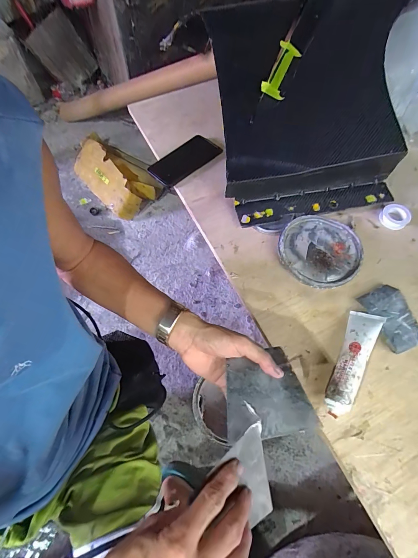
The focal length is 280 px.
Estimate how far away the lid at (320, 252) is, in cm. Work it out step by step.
Edge pixels: (278, 251), (363, 251)
True size ≈ 16.0 cm
Size in pixels = 363 − 278 = 85 px
Distance from the camera = focal length × true size ÷ size in pixels = 280 × 16.0 ÷ 85 = 52.7 cm
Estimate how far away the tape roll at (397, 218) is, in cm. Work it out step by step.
Edge pixels: (378, 216), (411, 216)
True size ≈ 6.7 cm
Size in pixels = 411 − 378 = 33 px
Distance from the camera = focal length × true size ÷ size in pixels = 280 × 6.7 ÷ 33 = 56.8 cm
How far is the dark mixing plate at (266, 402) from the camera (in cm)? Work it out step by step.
Edge pixels: (272, 347), (272, 438)
True size ≈ 10.8 cm
Size in pixels = 438 − 347 = 91 px
Distance from the camera = focal length × true size ÷ size in pixels = 280 × 10.8 ÷ 91 = 33.2 cm
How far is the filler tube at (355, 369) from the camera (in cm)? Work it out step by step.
Edge pixels: (369, 314), (330, 414)
True size ≈ 16.4 cm
Size in pixels = √((369 − 330)² + (414 − 314)²) = 107 px
Distance from the camera = focal length × true size ÷ size in pixels = 280 × 16.4 ÷ 107 = 42.9 cm
